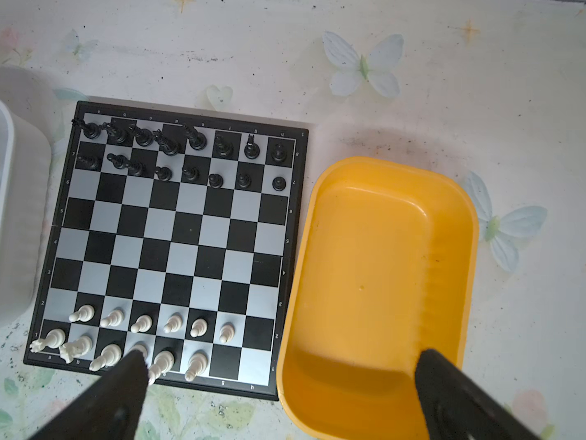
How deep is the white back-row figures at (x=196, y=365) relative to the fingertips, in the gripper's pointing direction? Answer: 12.6 cm.
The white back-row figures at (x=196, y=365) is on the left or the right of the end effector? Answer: Left.
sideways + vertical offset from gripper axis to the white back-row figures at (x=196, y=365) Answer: 8.5 cm to the left, then 17.7 cm down.
